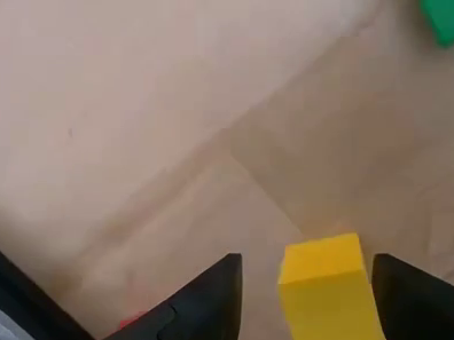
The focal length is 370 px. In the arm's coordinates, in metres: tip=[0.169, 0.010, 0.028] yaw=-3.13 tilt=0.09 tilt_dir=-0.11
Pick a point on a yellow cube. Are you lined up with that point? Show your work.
Yellow cube: at (327, 298)
Spot straight below the gripper: (305, 224)
Offset right in the picture ≈ 0.007 m
Offset up in the picture ≈ -0.012 m
Picture right, in the arm's axes = (cos(yaw), sin(yaw)) = (cos(-3.13), sin(-3.13)) = (-1.000, -0.012)
Picture up, in the arm's axes = (-sin(yaw), cos(yaw)) = (0.012, -1.000)
Move = offset right × picture right + offset up × picture up = 0.007 × (-1.000, -0.012) + (-0.012) × (0.012, -1.000) = (-0.007, 0.012) m
Target = tip + move = (0.169, 0.010) + (-0.007, 0.012) = (0.162, 0.022) m
Length of the move = √((-0.007)² + 0.012²) = 0.014 m
Lined up (within 0.02 m)? 0.014 < 0.02, so yes
